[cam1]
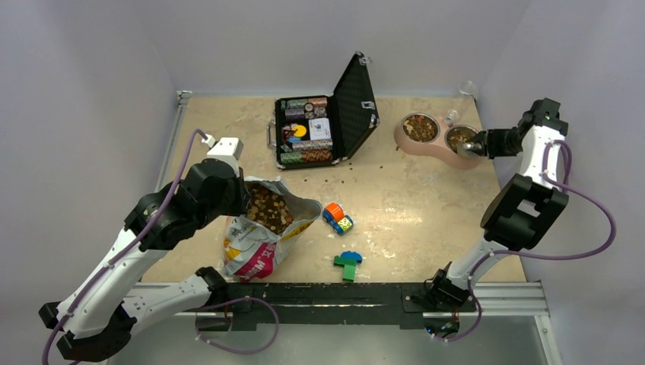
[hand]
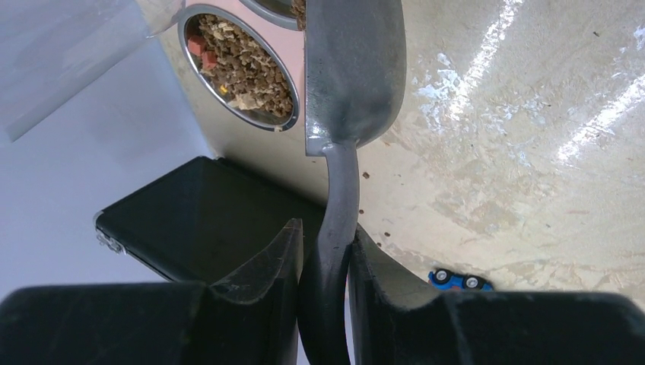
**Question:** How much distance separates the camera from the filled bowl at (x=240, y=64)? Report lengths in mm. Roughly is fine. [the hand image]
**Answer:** around 304 millimetres

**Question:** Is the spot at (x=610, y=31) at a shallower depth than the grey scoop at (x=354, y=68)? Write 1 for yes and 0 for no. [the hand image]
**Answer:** 0

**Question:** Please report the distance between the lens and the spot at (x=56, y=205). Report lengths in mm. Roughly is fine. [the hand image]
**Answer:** around 446 millimetres

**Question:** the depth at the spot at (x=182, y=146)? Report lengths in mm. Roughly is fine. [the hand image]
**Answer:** around 612 millimetres

